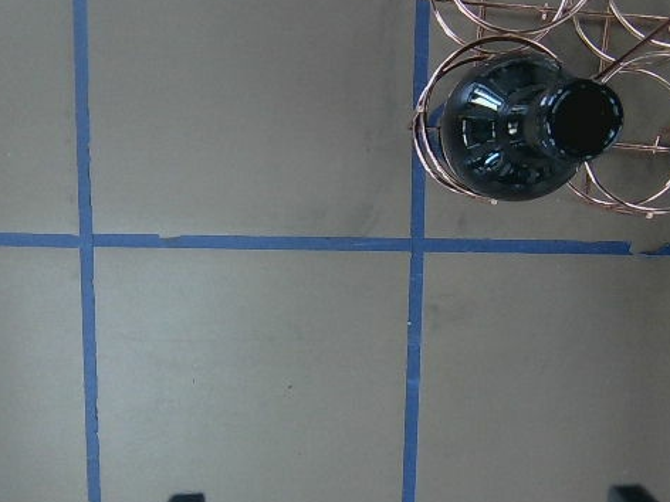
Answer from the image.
<question>Can you tell how far pixel x=406, y=156 is from the camera?
a: 96.8 centimetres
b: 47.8 centimetres
c: 195.9 centimetres</question>
<answer>b: 47.8 centimetres</answer>
<question>i need the depth for pixel x=632, y=223
a: 12.0 centimetres
b: 6.1 centimetres
c: 23.9 centimetres
d: 47.4 centimetres</question>
<answer>d: 47.4 centimetres</answer>
<question>From this vantage point, how far off is pixel x=293, y=229?
a: 23.6 centimetres
b: 48.8 centimetres</question>
<answer>b: 48.8 centimetres</answer>
<question>Estimate the distance from the camera to pixel x=310, y=21.
a: 67.5 centimetres
b: 47.1 centimetres</question>
<answer>b: 47.1 centimetres</answer>
